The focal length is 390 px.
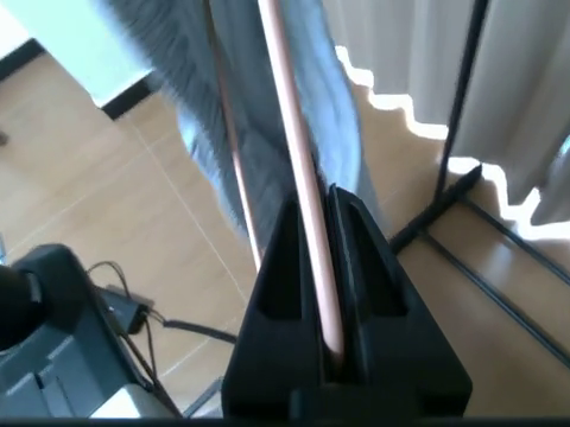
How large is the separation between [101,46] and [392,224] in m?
1.342

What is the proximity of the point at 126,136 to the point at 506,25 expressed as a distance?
4.686 feet

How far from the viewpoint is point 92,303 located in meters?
0.416

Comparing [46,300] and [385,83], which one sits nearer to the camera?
[46,300]

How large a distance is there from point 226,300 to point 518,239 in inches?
34.09

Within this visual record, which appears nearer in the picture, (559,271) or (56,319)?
(56,319)

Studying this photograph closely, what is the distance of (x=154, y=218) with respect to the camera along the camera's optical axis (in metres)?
1.430

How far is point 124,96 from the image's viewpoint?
1697 mm

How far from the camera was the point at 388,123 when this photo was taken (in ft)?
4.261

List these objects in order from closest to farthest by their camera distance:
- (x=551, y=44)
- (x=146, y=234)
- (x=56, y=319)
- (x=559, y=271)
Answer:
(x=56, y=319) < (x=551, y=44) < (x=559, y=271) < (x=146, y=234)

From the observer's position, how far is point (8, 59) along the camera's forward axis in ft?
6.768

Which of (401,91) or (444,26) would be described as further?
(401,91)

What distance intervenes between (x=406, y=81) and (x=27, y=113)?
1.810m

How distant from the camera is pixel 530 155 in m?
0.951

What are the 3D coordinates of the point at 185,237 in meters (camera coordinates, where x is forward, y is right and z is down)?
(1.358, -0.345, 0.086)

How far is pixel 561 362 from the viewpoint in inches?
35.42

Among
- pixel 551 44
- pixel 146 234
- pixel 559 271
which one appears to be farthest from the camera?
pixel 146 234

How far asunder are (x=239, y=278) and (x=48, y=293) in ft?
2.729

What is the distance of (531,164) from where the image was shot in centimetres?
95.9

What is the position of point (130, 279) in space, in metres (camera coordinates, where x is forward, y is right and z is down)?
(1.359, -0.541, 0.231)

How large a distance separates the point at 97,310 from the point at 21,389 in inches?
3.95

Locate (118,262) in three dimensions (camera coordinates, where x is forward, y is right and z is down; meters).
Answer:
(1.401, -0.600, 0.178)

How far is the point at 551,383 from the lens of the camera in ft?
2.914
